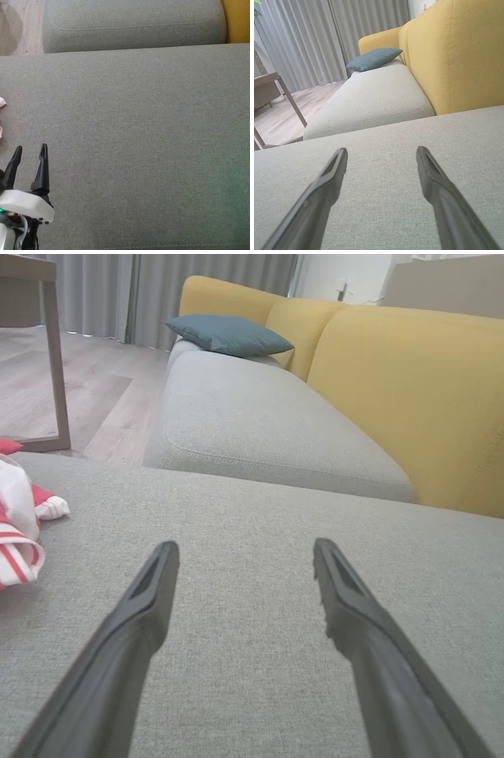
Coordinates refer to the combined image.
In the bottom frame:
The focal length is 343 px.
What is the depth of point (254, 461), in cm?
63.2
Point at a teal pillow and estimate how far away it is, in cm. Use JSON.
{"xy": [225, 334], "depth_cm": 155.7}
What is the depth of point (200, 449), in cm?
61.9
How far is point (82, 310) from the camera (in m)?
3.15
